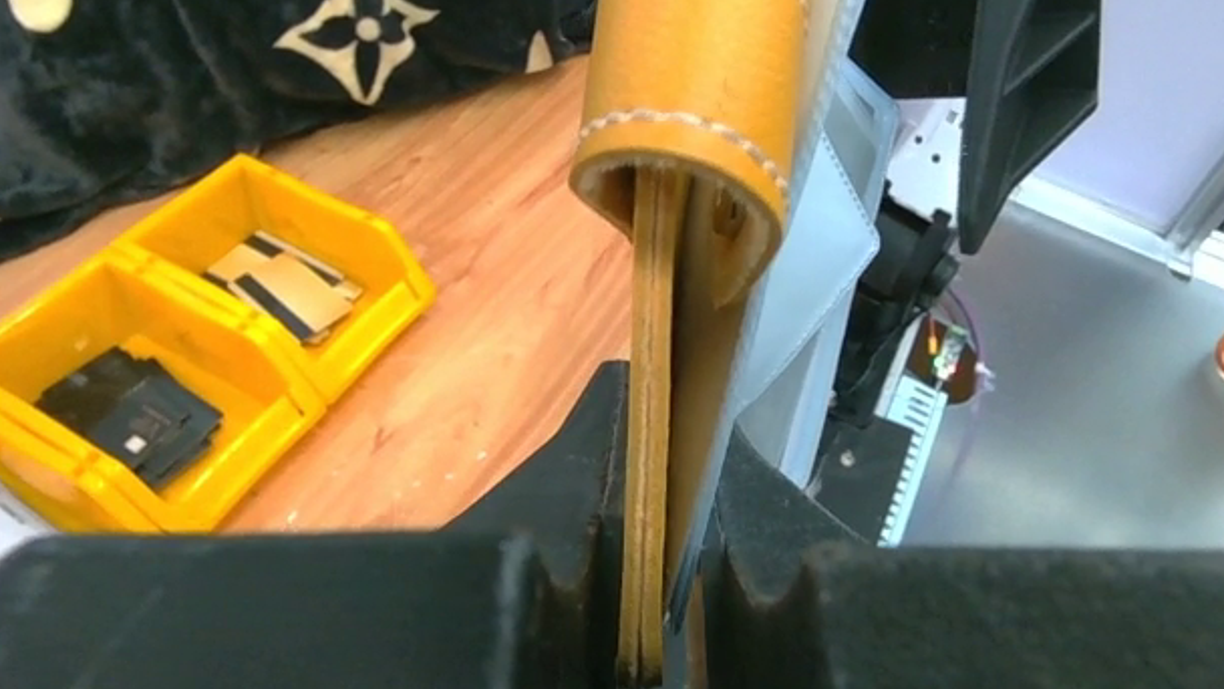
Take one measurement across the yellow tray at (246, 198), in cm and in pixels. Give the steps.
Real size ≈ 18.7 cm
Edges: (190, 189), (393, 338)
Size in pixels = √((393 − 190)² + (338 − 189)²) = 252 px
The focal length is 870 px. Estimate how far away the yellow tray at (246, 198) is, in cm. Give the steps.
Depth = focal length × real size ÷ size in pixels = 870 × 18.7 ÷ 252 = 64.6 cm
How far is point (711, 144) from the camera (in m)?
0.071
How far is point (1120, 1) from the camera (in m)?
0.766
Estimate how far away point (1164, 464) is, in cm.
67.9
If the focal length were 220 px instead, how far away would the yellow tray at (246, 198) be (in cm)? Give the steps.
Depth = focal length × real size ÷ size in pixels = 220 × 18.7 ÷ 252 = 16.3 cm
